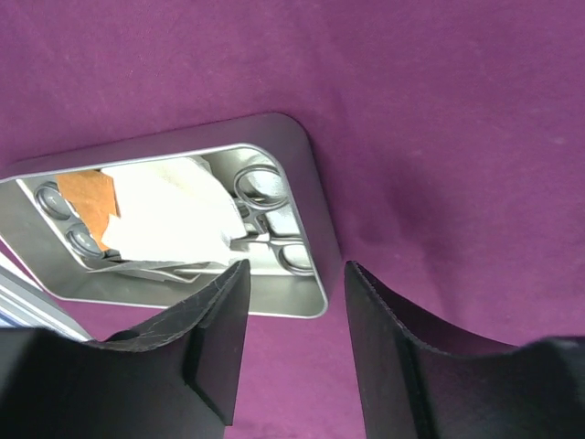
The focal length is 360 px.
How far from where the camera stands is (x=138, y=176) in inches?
6.44

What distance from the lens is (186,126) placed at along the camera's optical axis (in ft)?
0.518

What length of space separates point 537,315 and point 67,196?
0.816 ft

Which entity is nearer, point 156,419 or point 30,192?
point 156,419

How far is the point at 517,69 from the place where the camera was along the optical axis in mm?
106

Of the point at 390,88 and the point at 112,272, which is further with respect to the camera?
the point at 112,272

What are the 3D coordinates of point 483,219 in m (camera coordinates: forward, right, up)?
(0.138, 0.071, 0.002)

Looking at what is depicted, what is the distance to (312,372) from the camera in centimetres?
24.2

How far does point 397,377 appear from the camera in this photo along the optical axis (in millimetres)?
67

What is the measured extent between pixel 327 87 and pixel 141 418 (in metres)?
0.113

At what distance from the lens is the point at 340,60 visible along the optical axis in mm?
121

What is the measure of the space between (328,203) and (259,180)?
33mm

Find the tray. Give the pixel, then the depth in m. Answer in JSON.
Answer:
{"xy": [311, 210], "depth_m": 0.143}

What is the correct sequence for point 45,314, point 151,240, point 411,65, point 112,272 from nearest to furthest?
1. point 411,65
2. point 151,240
3. point 112,272
4. point 45,314

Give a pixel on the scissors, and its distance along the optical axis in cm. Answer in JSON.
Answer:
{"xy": [256, 183], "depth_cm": 16.3}

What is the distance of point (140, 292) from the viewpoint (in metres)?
0.225

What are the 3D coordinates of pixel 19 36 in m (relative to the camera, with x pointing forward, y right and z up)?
(0.157, -0.123, 0.083)

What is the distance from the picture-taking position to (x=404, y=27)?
0.359ft

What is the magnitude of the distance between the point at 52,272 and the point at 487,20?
10.76 inches
